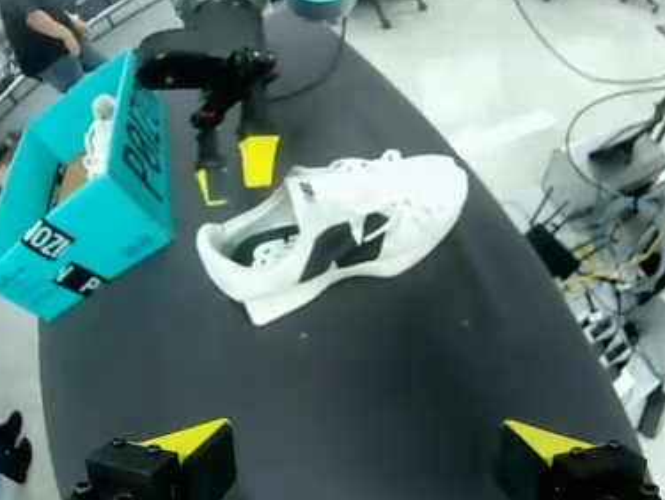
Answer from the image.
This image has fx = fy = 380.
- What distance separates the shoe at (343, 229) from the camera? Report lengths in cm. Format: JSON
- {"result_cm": 34.5}
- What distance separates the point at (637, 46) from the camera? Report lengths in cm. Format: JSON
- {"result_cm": 173.3}
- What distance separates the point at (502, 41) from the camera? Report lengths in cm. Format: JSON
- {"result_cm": 185.1}
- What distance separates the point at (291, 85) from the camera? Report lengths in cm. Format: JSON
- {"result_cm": 62.1}
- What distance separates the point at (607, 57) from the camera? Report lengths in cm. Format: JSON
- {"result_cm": 168.6}
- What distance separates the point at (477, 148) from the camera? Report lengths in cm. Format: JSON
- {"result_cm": 144.9}
